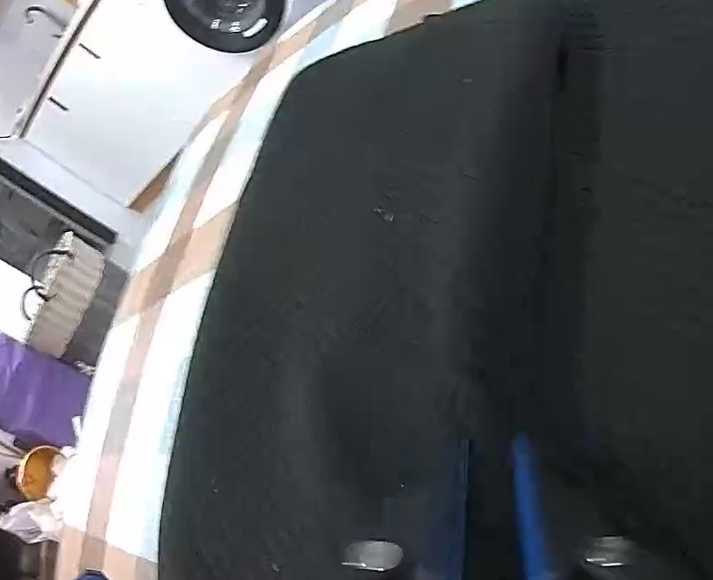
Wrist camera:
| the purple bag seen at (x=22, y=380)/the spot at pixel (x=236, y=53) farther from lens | the spot at pixel (x=236, y=53) |
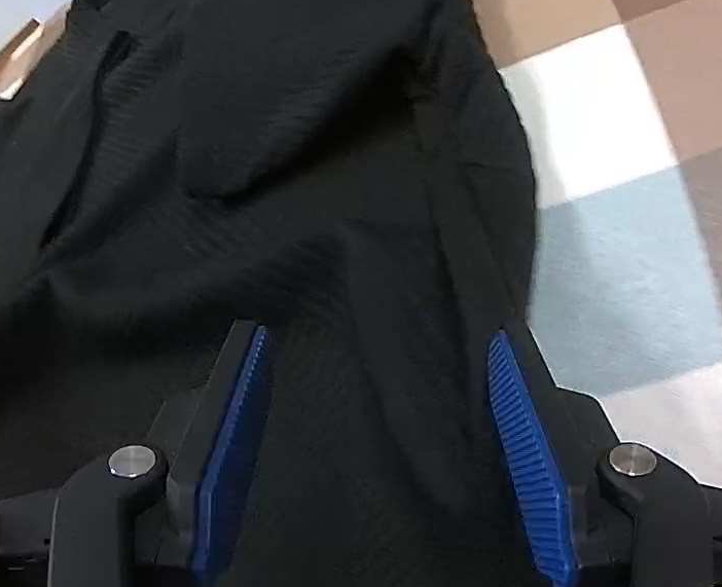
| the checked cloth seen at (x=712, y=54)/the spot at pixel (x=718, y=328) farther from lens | the checked cloth seen at (x=712, y=54) |
